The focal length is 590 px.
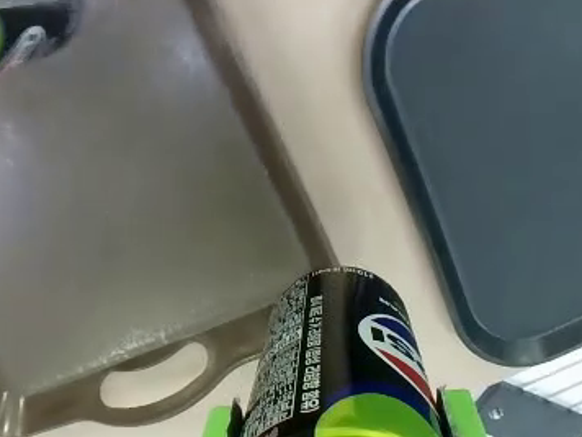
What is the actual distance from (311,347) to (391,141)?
19.8 centimetres

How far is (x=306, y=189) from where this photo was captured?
0.337m

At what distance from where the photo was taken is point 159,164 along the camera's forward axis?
327 mm

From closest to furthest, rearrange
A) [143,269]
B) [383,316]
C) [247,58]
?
[383,316]
[247,58]
[143,269]

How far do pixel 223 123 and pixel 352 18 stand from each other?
8.9 centimetres

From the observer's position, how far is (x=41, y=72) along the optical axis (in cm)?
30.4

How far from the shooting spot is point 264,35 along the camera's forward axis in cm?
30.5

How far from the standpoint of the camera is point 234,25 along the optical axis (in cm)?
30.3

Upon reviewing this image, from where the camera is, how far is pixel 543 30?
0.986ft

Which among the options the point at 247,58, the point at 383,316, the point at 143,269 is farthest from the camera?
the point at 143,269

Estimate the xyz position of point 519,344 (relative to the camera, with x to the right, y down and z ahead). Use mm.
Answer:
(156, 85, 378)

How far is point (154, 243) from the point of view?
1.135 feet

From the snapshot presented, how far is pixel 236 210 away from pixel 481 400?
1.276 ft

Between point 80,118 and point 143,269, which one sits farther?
point 143,269

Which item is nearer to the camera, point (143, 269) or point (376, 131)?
point (376, 131)

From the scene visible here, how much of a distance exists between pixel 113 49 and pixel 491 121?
212mm

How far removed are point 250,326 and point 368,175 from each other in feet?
0.386

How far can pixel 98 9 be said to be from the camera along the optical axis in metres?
0.292

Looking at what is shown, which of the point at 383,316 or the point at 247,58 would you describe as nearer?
the point at 383,316

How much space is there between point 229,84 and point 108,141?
0.248 feet

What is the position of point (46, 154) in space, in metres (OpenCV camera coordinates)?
(-0.141, -0.038, 0.323)

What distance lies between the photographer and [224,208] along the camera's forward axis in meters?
0.338

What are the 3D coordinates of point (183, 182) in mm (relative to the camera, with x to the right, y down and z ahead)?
(-60, -21, 332)
